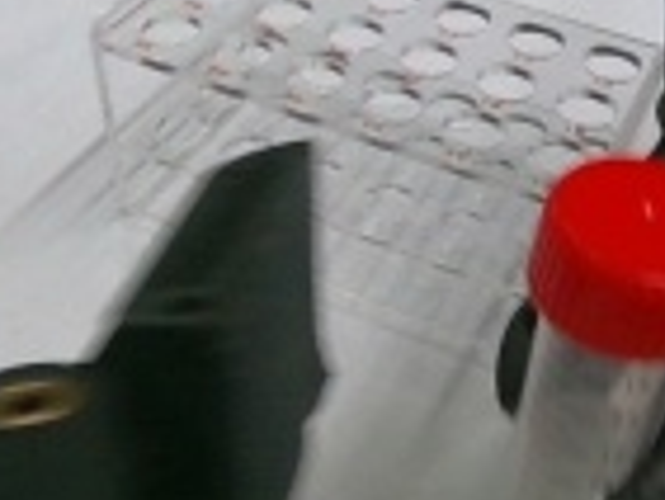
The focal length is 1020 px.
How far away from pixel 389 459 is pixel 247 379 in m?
0.21

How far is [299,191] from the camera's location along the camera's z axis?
100 mm

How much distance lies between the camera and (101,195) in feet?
1.16

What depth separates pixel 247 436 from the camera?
0.08 meters

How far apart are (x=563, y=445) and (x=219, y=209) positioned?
51 millimetres

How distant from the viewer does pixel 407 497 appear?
27.4cm

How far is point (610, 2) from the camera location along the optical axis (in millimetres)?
435

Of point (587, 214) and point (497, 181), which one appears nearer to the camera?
point (587, 214)

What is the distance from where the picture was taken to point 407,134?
272 millimetres

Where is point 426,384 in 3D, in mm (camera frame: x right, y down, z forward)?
(28, 39, 299)

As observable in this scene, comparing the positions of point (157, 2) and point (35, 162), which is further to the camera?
point (35, 162)

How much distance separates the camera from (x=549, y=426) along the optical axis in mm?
117

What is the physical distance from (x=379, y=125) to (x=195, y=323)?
0.20 m

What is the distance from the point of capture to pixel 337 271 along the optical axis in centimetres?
32.8

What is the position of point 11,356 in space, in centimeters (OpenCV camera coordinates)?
(-9.0, 3.0, 30.7)

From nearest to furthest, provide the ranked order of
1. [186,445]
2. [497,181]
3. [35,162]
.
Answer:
[186,445], [497,181], [35,162]

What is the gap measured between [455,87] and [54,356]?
0.453 feet

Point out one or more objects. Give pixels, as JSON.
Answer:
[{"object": "clear plastic rack", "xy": [403, 87]}]
